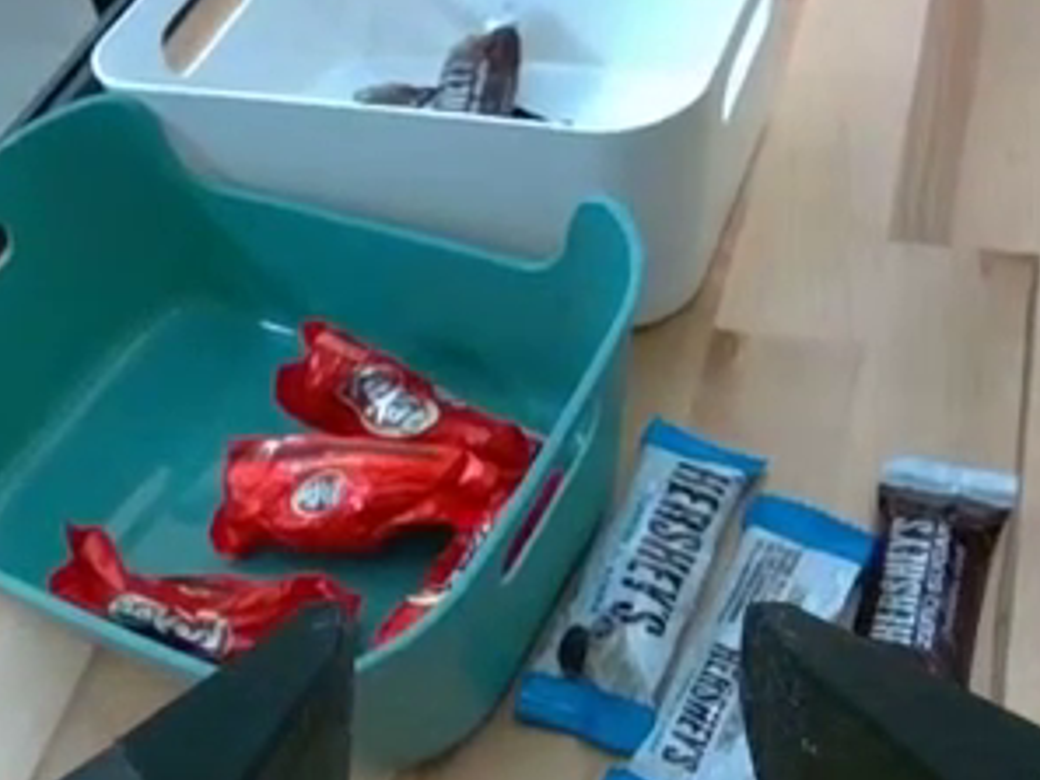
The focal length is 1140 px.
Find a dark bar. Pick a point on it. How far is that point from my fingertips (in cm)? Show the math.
Where the fingertips would meet: pixel (552, 649), depth ≈ 11.0 cm
Dark bar: pixel (936, 554), depth ≈ 26.9 cm
Ahead = object depth − fingertip depth = 26.9 − 11.0 = 15.9 cm
Right of the fingertips ≈ 10.6 cm
Down from the fingertips ≈ 0.5 cm
Straight-line distance = √(ahead² + right² + down²) = √(15.9² + 10.6² + 0.5²) = 19.1 cm
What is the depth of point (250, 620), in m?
0.28
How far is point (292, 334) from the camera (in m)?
0.37
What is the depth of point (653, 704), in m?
0.26
